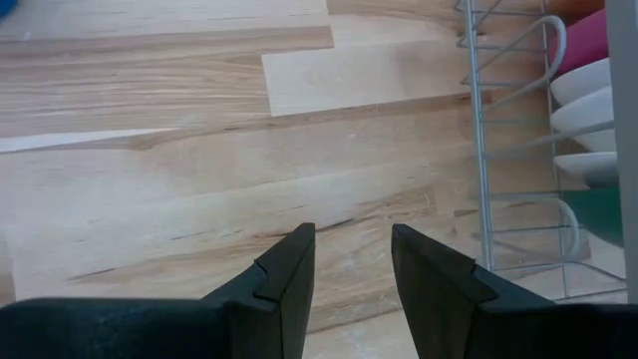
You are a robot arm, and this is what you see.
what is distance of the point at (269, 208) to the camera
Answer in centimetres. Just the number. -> 21.8
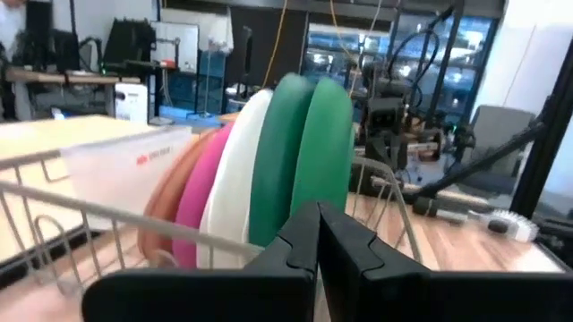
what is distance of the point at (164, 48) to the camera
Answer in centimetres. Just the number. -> 425.3
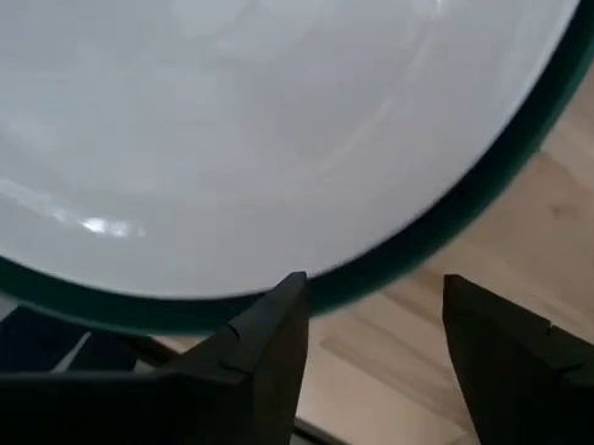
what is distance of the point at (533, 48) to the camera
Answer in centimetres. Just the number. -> 12.2
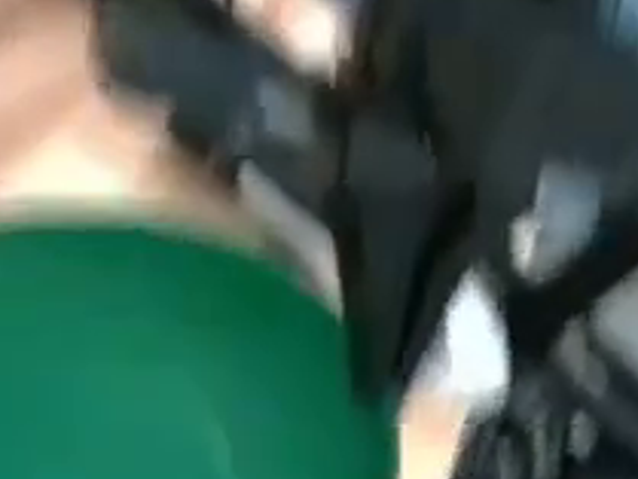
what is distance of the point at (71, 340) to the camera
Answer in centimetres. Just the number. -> 39.8
